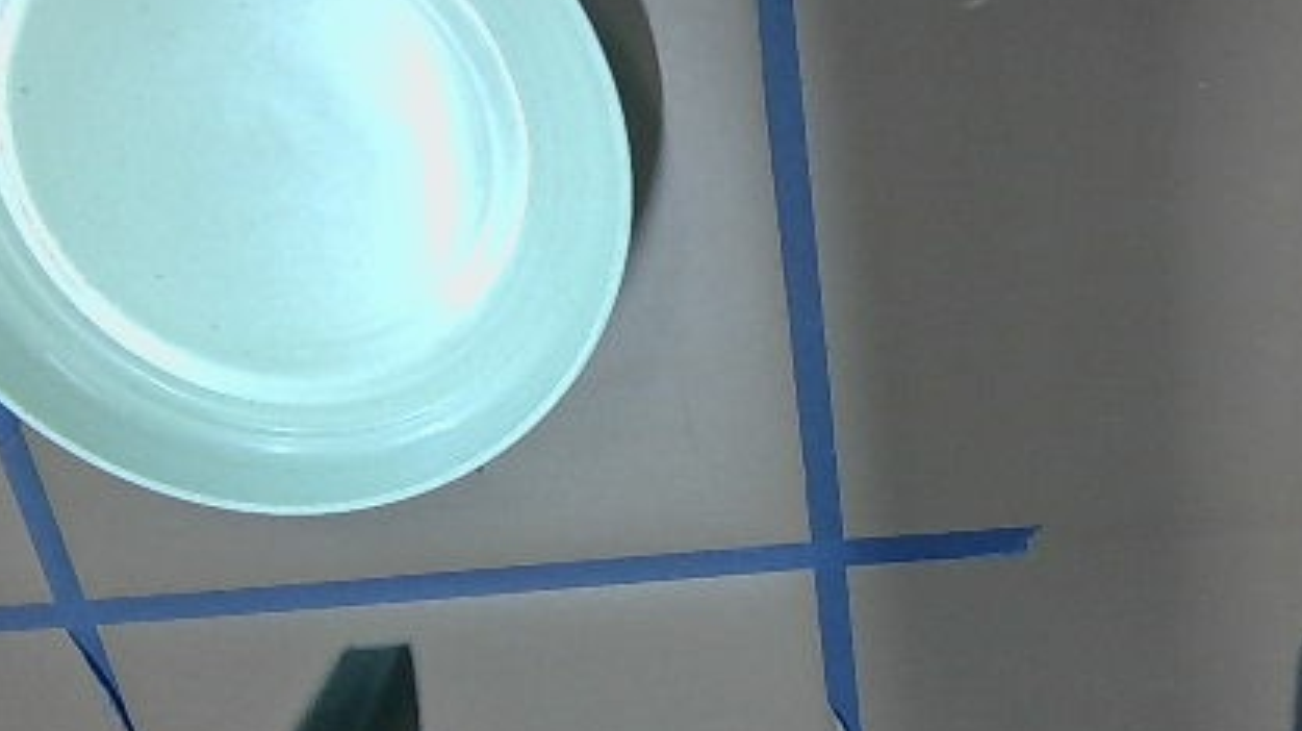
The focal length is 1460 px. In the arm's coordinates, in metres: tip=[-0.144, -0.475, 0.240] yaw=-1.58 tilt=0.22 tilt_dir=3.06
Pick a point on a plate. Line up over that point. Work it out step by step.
Plate: pixel (241, 139)
Spot straight below the gripper: (826, 90)
Offset right in the picture ≈ -0.152 m
Offset up in the picture ≈ -0.010 m
Picture right, in the arm's axes = (cos(yaw), sin(yaw)) = (cos(-1.58), sin(-1.58)) = (-0.009, -1.000)
Picture up, in the arm's axes = (-sin(yaw), cos(yaw)) = (1.000, -0.009)
Move = offset right × picture right + offset up × picture up = -0.152 × (-0.009, -1.000) + (-0.010) × (1.000, -0.009) = (-0.009, 0.152) m
New position = tip + move = (-0.144, -0.475) + (-0.009, 0.152) = (-0.153, -0.323) m
Distance to move = √((-0.009)² + 0.152²) = 0.152 m
Lined up to begin with (within 0.02 m)? 0.152 ≥ 0.02, so no
